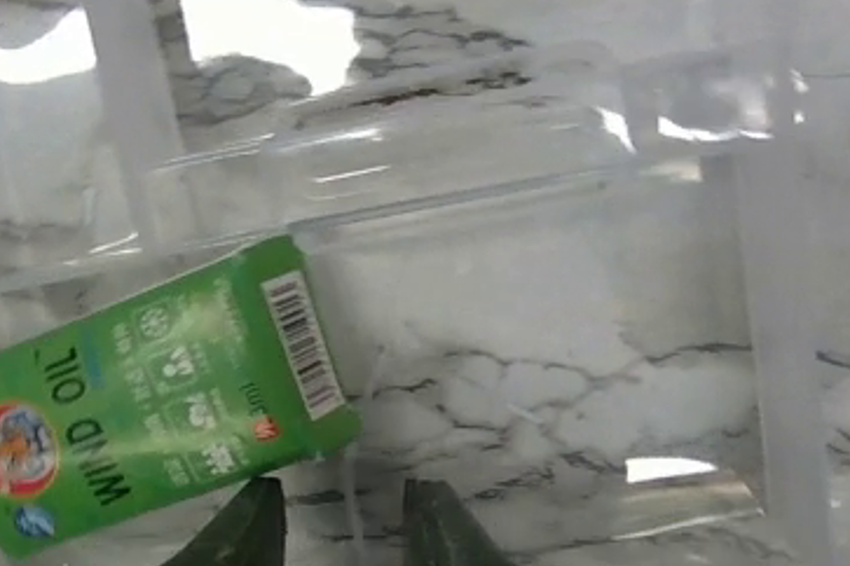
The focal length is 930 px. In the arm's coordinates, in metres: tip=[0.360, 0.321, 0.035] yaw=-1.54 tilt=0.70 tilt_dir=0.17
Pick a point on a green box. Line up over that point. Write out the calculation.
Green box: pixel (197, 387)
Where the gripper would land: (356, 466)
Offset right in the picture ~ -0.020 m
Offset up in the picture ~ 0.020 m
Picture right, in the arm's axes = (cos(yaw), sin(yaw)) = (cos(-1.54), sin(-1.54)) = (0.031, -1.000)
Picture up, in the arm's axes = (-sin(yaw), cos(yaw)) = (1.000, 0.031)
Move = offset right * picture right + offset up * picture up = -0.020 * (0.031, -1.000) + 0.020 * (1.000, 0.031) = (0.019, 0.021) m
Goal = tip + move = (0.360, 0.321) + (0.019, 0.021) = (0.379, 0.342) m
Distance to move = sqrt(0.019**2 + 0.021**2) = 0.028 m
Lined up before moving (within 0.02 m)? 0.028 >= 0.02, so no
